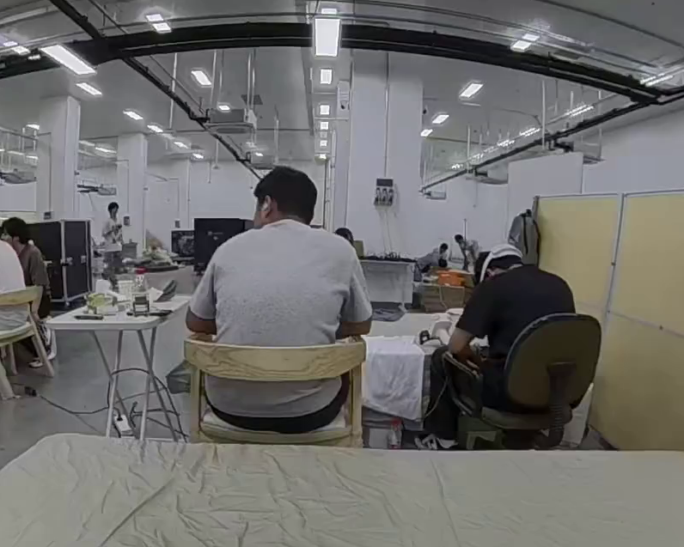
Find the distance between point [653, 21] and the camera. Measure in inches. about 244.2 in
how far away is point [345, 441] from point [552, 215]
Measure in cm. about 246.9 cm
